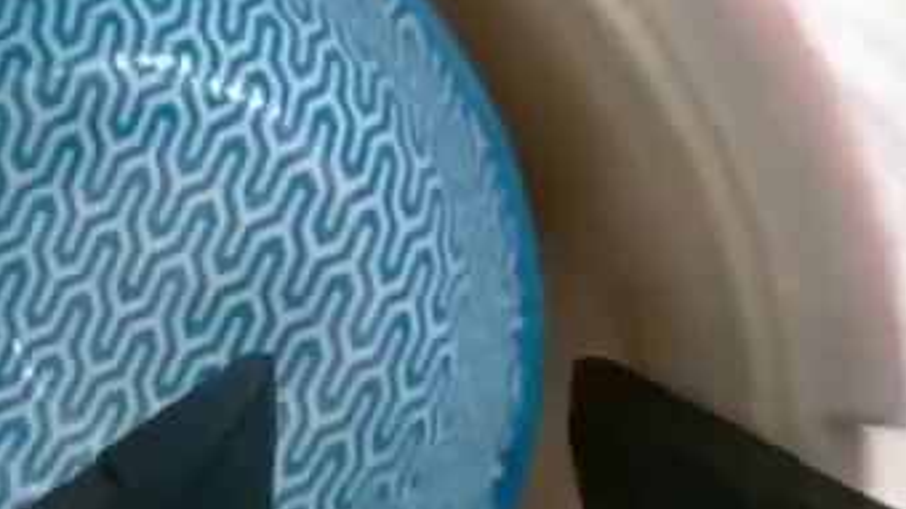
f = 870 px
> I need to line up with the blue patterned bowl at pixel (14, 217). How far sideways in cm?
left by 5.3
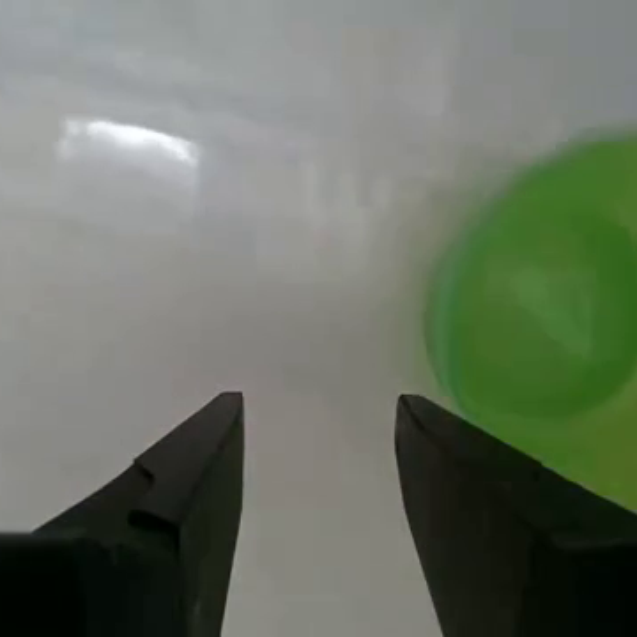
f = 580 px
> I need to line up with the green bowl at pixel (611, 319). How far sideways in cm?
right by 13.1
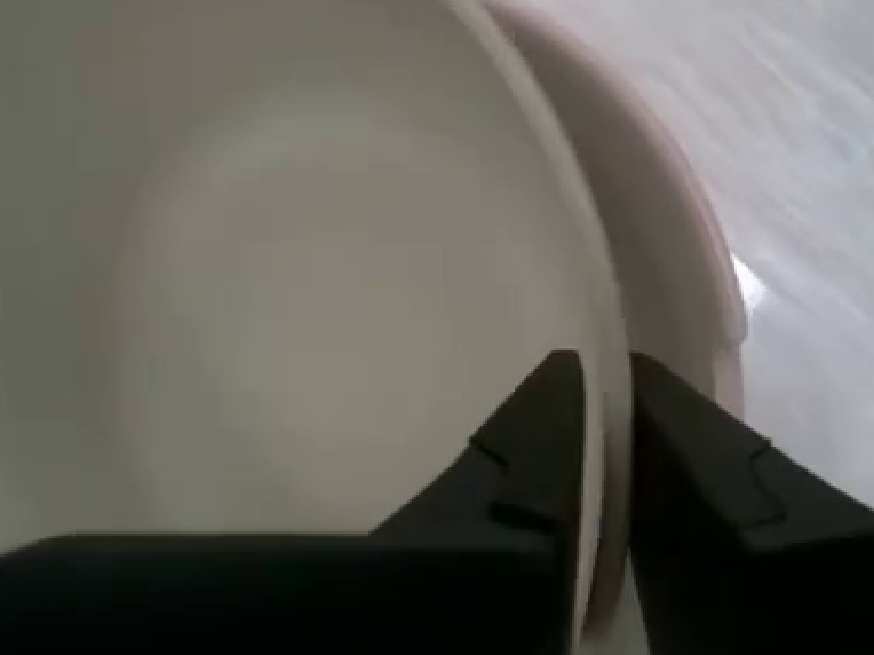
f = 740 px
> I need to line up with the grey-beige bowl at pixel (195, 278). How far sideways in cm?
left by 7.7
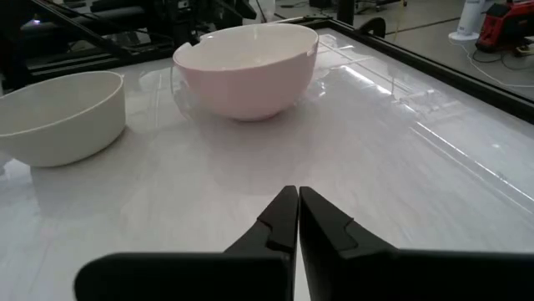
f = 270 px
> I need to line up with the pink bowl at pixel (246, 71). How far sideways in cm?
left by 3.3
